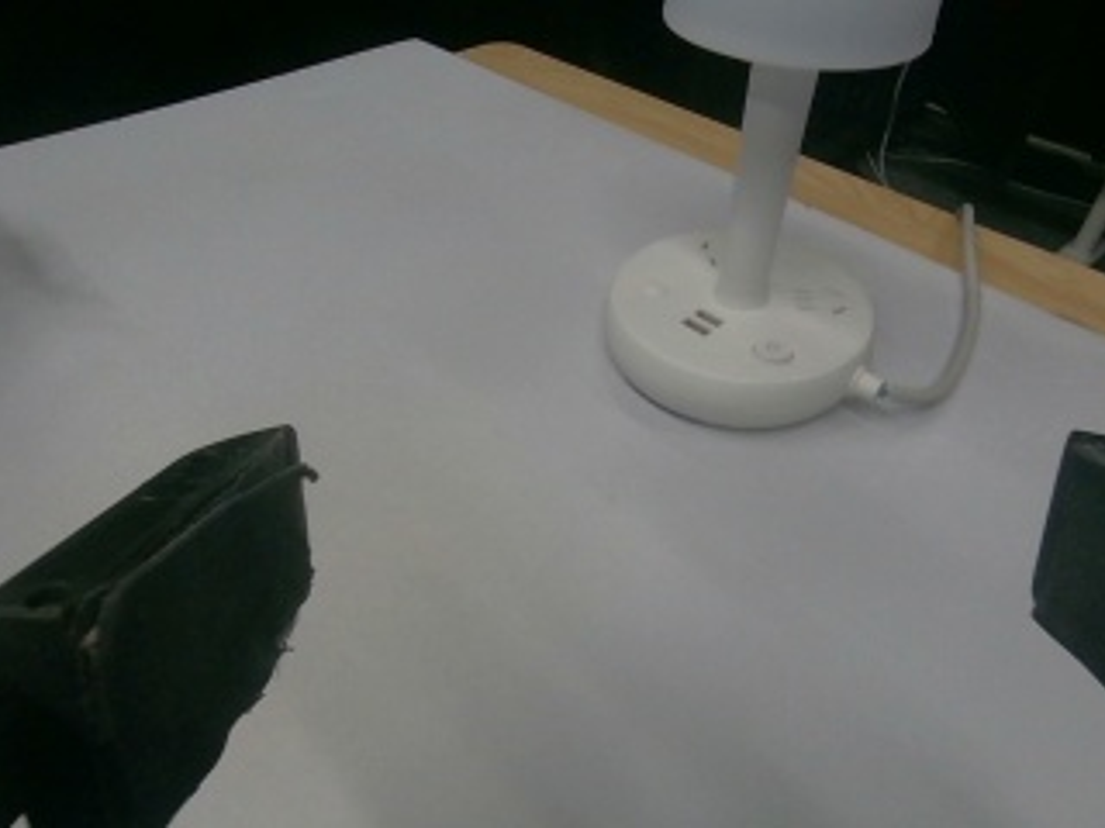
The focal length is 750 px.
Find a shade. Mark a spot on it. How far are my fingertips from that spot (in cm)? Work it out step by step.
Where the fingertips would meet: pixel (652, 457), depth ≈ 11.2 cm
Shade: pixel (816, 43), depth ≈ 21.7 cm
Forward = object depth - fingertip depth = 21.7 - 11.2 = 10.5 cm
Right of the fingertips ≈ 5.6 cm
Down from the fingertips ≈ -11.4 cm
Total distance = sqrt(forward^2 + right^2 + down^2) = sqrt(10.5^2 + 5.6^2 + (-11.4)^2) = 16.5 cm
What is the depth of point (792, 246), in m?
0.361
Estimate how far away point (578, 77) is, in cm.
64.0
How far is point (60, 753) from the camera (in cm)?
5.7
